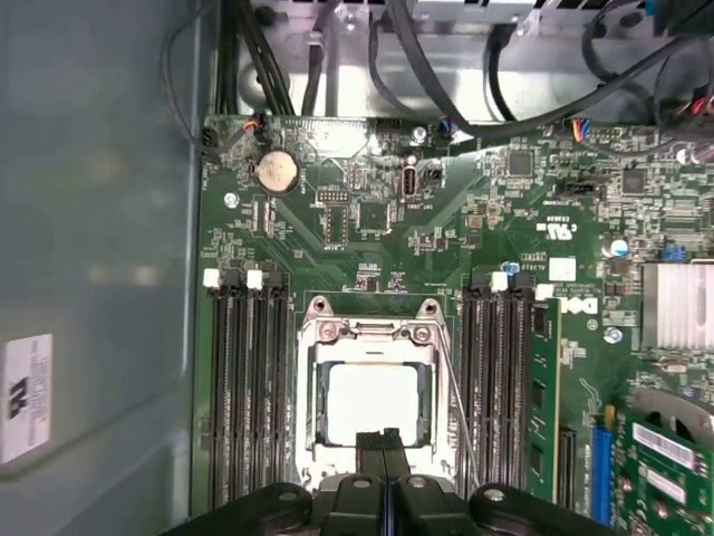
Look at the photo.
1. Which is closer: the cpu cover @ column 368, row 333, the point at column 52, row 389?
the point at column 52, row 389
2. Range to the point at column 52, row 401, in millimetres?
approx. 123 mm
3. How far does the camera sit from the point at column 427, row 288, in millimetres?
approx. 223 mm
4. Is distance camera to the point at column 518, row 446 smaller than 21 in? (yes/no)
yes
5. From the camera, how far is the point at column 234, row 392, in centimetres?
approx. 21.8 cm
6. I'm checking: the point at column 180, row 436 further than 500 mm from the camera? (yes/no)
no
